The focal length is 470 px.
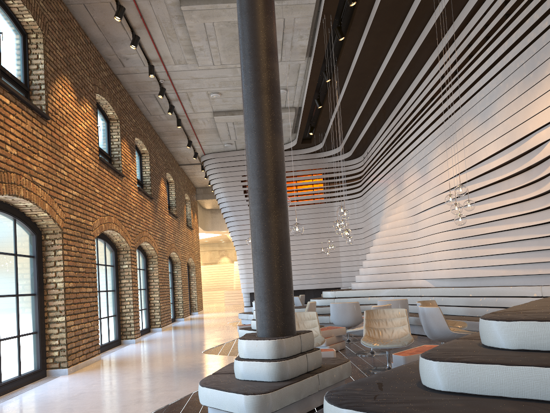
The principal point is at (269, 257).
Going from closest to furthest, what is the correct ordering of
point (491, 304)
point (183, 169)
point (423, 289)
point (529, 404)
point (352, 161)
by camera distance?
point (529, 404) < point (491, 304) < point (423, 289) < point (352, 161) < point (183, 169)

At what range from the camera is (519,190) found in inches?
270

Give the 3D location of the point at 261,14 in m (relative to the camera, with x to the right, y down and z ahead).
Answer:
(-0.07, -2.30, 4.49)

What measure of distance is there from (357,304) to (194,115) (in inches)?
310

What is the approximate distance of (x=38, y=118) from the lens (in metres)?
6.78

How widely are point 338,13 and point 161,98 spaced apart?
15.5 feet

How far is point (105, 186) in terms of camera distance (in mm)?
9543

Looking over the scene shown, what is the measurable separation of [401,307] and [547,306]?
5.40 m

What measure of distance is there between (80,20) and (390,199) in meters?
8.16

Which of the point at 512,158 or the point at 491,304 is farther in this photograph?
the point at 491,304

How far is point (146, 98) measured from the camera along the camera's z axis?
1221cm

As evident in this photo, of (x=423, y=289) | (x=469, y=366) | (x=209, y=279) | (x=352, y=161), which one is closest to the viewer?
(x=469, y=366)

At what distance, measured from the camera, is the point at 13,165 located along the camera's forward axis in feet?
19.7

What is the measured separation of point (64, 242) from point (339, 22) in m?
6.43

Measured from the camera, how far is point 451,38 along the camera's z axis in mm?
8225

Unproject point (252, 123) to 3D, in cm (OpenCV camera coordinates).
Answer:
(-16, -126, 446)

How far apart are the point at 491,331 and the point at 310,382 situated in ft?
6.10

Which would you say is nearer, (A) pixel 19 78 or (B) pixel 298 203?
(A) pixel 19 78

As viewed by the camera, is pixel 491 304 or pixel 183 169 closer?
pixel 491 304

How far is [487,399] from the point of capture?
2381 millimetres

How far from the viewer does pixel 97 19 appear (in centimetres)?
854

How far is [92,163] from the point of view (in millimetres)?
8905

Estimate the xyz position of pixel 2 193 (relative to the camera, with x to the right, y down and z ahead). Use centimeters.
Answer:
(-322, -77, 571)
